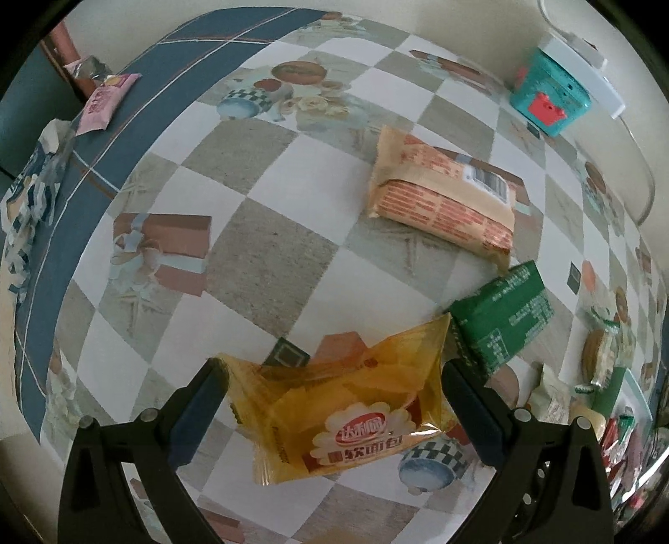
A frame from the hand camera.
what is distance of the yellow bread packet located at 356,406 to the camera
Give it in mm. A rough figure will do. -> 89 mm
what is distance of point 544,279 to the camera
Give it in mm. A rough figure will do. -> 153 mm
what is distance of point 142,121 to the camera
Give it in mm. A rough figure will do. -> 161 mm
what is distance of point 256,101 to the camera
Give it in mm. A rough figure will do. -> 166 mm
